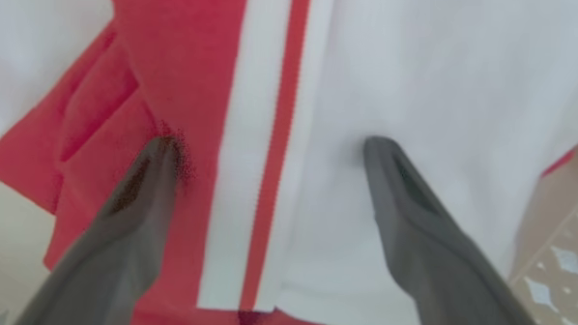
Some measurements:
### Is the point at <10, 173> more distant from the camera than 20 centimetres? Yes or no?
No

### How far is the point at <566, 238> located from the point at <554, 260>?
They're about 0.8 centimetres apart.

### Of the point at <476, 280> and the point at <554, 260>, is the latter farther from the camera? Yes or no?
Yes

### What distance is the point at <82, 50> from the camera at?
Close to 14.0 centimetres.

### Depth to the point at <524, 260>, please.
The point at <524, 260> sits about 16.7 centimetres away.

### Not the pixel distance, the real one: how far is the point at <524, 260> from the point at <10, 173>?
My estimate is 17.4 centimetres.

